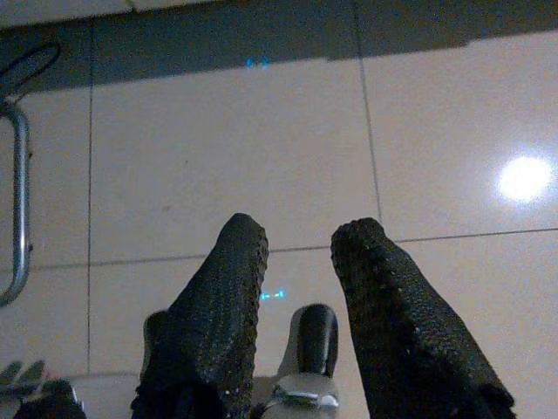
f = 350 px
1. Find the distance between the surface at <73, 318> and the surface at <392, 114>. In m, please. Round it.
0.73 m
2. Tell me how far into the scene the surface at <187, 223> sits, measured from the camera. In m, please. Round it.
0.68 m
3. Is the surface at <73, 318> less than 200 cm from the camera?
yes
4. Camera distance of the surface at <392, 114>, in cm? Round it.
66 cm
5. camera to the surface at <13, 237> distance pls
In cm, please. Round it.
70 cm
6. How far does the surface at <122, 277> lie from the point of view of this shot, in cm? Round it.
67 cm
